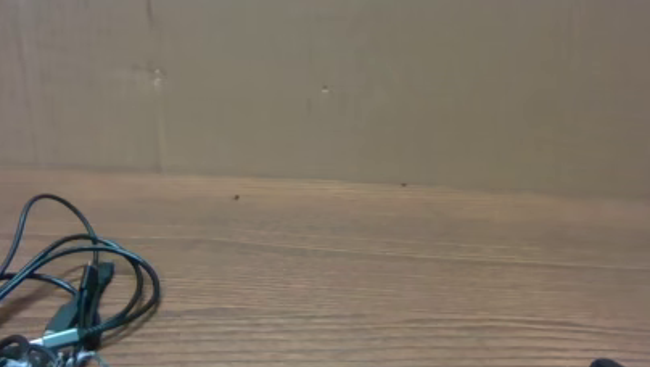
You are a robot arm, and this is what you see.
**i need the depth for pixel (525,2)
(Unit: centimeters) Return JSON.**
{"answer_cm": 55.4}

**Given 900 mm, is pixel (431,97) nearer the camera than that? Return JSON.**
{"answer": true}

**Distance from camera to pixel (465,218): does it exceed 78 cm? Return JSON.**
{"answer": false}

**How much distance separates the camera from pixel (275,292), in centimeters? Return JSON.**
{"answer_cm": 42.7}

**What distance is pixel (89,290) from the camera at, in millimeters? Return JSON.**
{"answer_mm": 395}

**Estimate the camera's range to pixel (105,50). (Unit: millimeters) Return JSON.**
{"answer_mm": 584}

